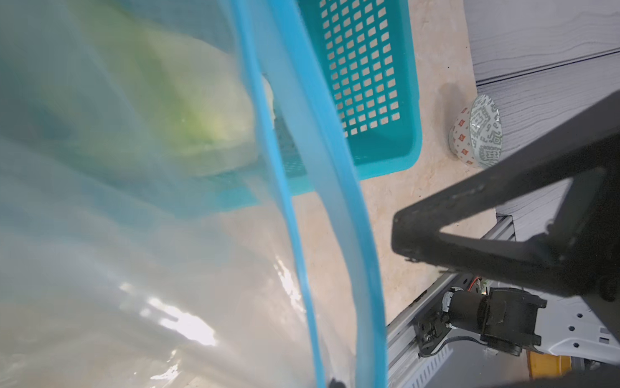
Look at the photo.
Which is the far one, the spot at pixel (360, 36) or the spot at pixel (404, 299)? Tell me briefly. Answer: The spot at pixel (404, 299), I'd say.
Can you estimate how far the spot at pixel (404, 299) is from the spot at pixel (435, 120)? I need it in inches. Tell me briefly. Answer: approx 11.3 inches
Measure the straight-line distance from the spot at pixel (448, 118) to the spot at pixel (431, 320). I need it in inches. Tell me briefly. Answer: Straight line: 12.9 inches.
